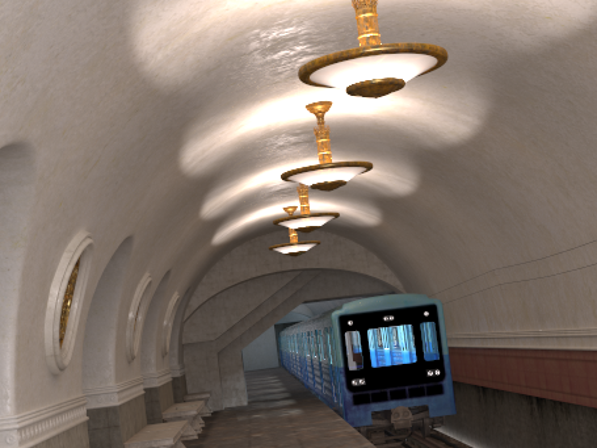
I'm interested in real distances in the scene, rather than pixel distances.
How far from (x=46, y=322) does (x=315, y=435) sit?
9161mm

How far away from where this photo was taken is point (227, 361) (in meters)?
29.1

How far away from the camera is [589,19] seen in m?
8.31

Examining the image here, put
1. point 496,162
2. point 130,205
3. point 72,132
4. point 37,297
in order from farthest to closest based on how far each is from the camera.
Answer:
point 496,162 > point 130,205 > point 37,297 > point 72,132

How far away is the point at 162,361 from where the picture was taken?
21438mm

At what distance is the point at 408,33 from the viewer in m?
9.87

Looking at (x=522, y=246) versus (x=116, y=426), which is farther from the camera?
(x=522, y=246)

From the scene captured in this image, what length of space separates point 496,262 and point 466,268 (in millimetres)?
2254

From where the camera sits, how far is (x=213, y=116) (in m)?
11.3

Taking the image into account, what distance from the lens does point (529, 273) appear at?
15416 millimetres

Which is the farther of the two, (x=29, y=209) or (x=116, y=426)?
(x=116, y=426)

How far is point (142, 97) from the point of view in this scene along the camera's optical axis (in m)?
8.74

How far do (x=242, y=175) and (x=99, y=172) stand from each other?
22.9ft

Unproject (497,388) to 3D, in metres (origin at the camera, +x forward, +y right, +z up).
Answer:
(18.86, 3.26, -2.68)

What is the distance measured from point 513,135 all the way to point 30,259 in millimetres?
5698

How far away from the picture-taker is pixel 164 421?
808 inches

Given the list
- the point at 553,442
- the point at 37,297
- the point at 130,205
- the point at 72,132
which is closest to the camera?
the point at 72,132

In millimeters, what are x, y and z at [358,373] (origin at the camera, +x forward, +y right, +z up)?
(22021, 1148, -2844)

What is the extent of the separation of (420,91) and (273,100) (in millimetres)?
1501

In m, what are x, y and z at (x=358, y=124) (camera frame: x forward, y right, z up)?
(13.97, 0.72, 1.19)

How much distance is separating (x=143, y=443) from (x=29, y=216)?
22.6ft

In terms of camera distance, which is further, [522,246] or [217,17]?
[522,246]

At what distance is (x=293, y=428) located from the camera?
19602 millimetres
